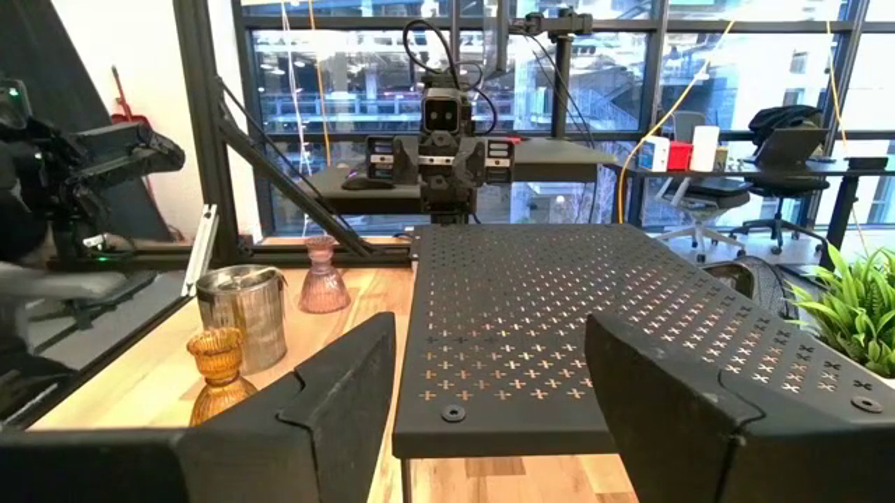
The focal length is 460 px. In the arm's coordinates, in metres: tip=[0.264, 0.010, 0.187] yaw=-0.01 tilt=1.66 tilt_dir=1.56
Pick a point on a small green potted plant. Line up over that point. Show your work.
Small green potted plant: at (853, 312)
Spot straight below the gripper: below the picture
Gap right in the picture ≈ 0.285 m
Gap up in the picture ≈ 0.213 m
Picture right, in the arm's axes = (cos(yaw), sin(yaw)) = (cos(-0.01), sin(-0.01)) = (1.000, -0.010)
Picture up, in the arm's axes = (-sin(yaw), cos(yaw)) = (0.010, 1.000)
Move = gap right × picture right + gap up × picture up = 0.285 × (1.000, -0.010) + 0.213 × (0.010, 1.000) = (0.287, 0.210) m
Goal = tip + move = (0.264, 0.010) + (0.287, 0.210) = (0.551, 0.220) m
Length of the move = √(0.287² + 0.210²) = 0.356 m
Lined up already (within 0.02 m)? 0.356 ≥ 0.02, so no
